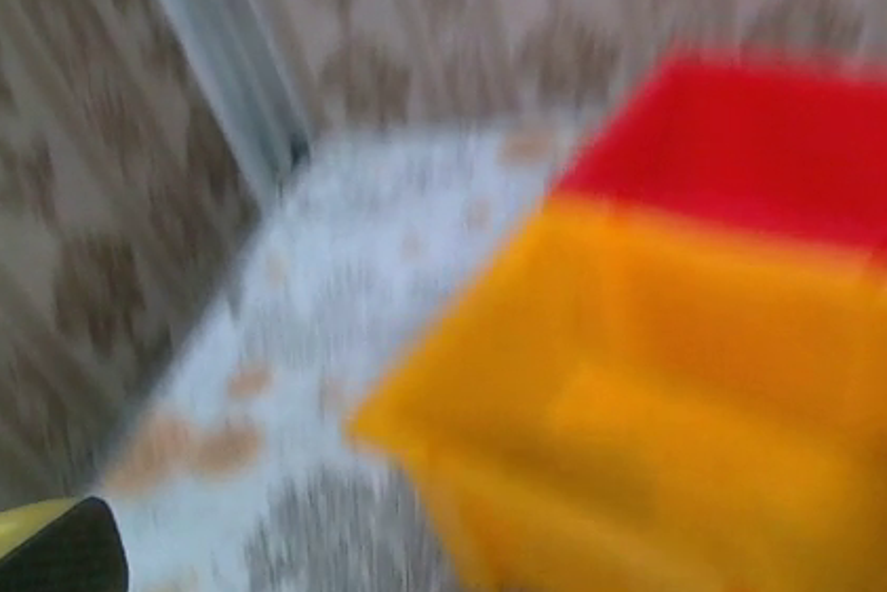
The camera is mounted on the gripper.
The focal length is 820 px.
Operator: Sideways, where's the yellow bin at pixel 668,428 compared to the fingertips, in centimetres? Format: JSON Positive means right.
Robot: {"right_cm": 6.2}
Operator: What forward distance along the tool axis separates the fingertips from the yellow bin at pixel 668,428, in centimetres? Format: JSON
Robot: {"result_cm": 18.2}
